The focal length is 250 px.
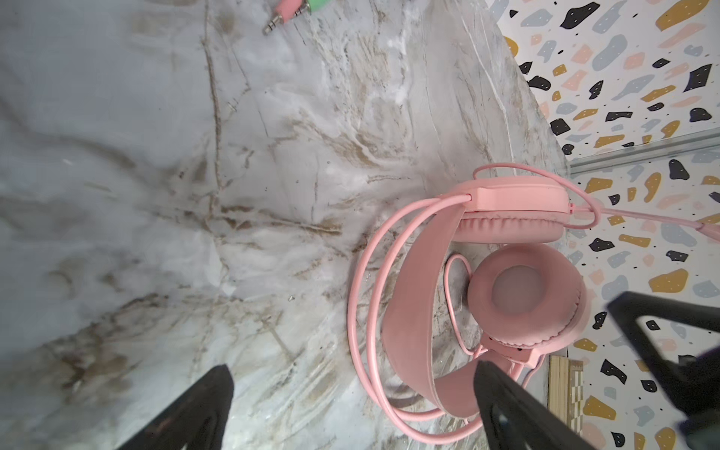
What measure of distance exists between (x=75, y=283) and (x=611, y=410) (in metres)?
0.865

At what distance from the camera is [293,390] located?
0.155 m

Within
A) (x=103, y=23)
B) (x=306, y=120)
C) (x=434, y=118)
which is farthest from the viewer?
(x=434, y=118)

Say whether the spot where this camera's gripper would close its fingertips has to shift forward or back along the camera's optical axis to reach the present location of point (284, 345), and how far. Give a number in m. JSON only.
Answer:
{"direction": "forward", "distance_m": 0.058}

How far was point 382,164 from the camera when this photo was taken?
0.212 m

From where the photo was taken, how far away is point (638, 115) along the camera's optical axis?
20.66 inches

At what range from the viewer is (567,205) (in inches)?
7.78

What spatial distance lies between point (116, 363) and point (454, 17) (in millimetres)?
413

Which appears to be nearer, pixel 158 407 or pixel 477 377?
pixel 477 377

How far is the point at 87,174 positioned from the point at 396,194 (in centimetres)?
18.8

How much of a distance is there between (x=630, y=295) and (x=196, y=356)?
232 millimetres

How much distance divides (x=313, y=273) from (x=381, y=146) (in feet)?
0.377

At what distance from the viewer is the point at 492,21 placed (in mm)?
372

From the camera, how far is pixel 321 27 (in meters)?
0.178

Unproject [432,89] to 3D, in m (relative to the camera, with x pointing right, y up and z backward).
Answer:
(0.081, 0.144, -0.264)

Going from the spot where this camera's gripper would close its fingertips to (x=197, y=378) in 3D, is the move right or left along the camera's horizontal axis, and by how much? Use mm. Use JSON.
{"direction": "left", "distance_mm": 76}

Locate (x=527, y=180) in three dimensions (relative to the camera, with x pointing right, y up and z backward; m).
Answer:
(0.134, 0.041, -0.196)

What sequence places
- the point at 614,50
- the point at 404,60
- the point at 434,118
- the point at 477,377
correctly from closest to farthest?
the point at 477,377
the point at 404,60
the point at 434,118
the point at 614,50

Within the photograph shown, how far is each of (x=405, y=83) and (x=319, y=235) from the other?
16.5 centimetres

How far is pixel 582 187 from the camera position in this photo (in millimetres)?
681

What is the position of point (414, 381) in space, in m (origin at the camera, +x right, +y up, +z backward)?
(0.039, -0.089, -0.167)

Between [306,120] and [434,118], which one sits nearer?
[306,120]

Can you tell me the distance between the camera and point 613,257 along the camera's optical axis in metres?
0.602

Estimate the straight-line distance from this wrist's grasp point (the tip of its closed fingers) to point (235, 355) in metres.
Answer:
0.076

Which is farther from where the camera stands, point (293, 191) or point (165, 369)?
point (293, 191)

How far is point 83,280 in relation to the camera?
101 millimetres

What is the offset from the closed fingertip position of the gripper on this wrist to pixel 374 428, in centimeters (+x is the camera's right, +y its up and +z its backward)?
(1.6, -8.7, -10.0)
